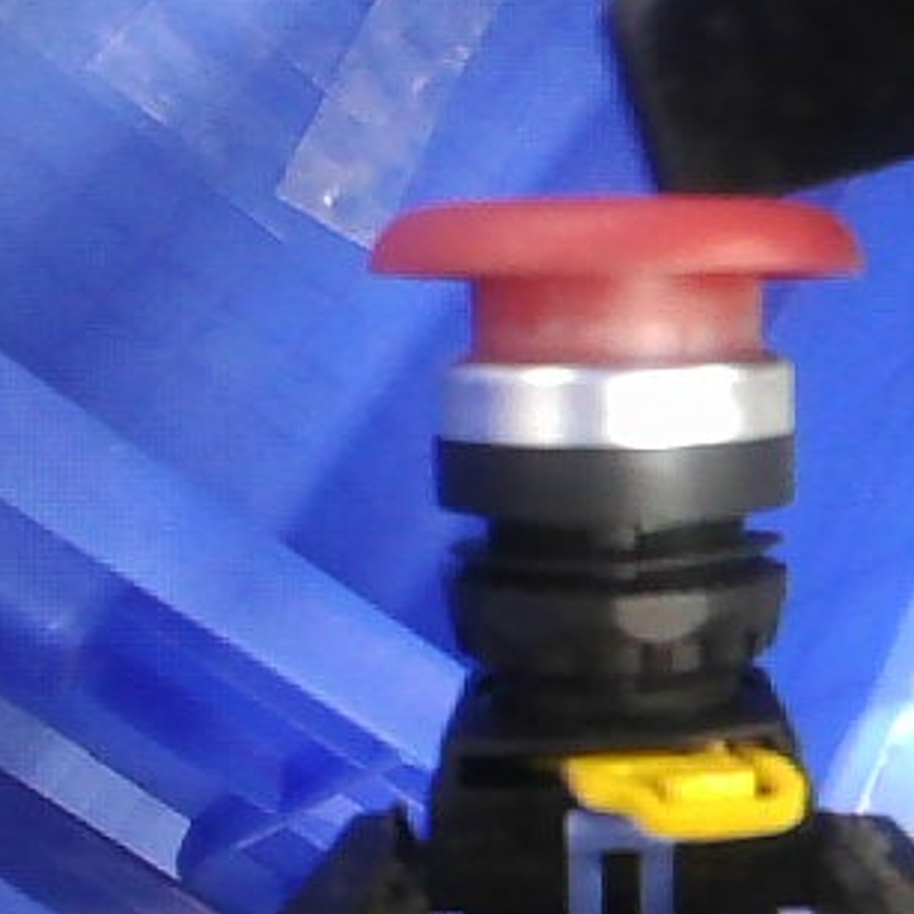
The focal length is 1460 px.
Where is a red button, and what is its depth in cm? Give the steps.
Pixel: (582, 278)
Endpoints: (616, 197), (616, 364)
Size in pixels = 364 − 197 = 167 px
Real size ≈ 1.1 cm
Distance = focal length × real size ÷ size in pixels = 1460 × 1.1 ÷ 167 = 9.6 cm
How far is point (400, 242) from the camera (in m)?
0.104
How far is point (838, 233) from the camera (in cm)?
10.8
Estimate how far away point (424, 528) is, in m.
0.356
